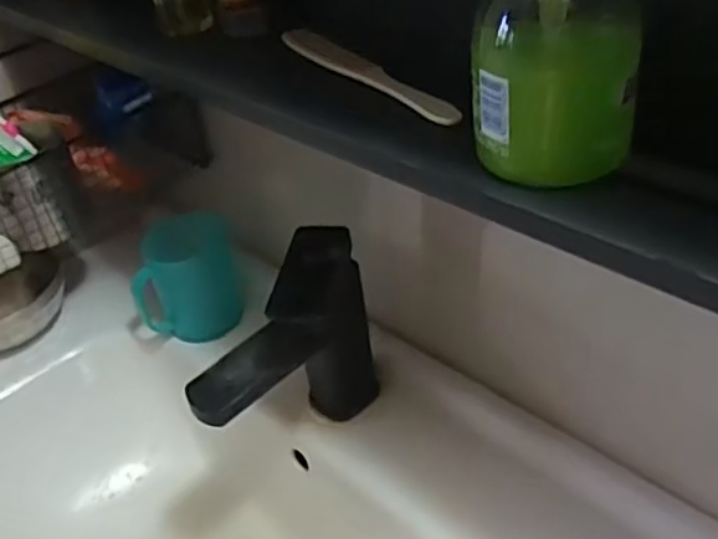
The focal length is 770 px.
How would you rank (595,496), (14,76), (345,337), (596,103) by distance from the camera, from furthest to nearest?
1. (14,76)
2. (345,337)
3. (595,496)
4. (596,103)

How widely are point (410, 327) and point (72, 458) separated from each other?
342mm

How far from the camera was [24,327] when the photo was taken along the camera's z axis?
0.734 meters

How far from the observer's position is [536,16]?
1.087 feet

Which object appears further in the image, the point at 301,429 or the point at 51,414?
the point at 51,414

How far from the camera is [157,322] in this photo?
732 millimetres

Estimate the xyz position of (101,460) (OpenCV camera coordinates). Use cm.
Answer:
(-24.6, 18.2, 73.1)

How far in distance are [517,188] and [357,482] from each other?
0.334 meters

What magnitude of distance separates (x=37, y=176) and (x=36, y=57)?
0.163m

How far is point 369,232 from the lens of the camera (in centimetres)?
72.6

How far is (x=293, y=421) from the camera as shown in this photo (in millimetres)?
653

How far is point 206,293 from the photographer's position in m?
0.730

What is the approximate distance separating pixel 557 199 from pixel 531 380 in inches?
11.12

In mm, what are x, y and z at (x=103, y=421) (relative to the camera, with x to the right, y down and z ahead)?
(-245, 146, 736)

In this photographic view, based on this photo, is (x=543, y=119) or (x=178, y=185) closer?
(x=543, y=119)

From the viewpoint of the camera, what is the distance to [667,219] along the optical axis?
327 mm

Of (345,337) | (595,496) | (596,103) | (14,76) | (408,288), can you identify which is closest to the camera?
(596,103)

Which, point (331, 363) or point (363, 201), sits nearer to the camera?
point (331, 363)

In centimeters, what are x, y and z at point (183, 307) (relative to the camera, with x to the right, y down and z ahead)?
(-16.9, 3.6, 73.6)

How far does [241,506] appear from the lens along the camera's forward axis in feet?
2.465

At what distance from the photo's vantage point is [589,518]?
1.766 ft

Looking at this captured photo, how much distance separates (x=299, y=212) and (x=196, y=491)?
0.292m

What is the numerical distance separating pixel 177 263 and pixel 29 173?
0.148 meters
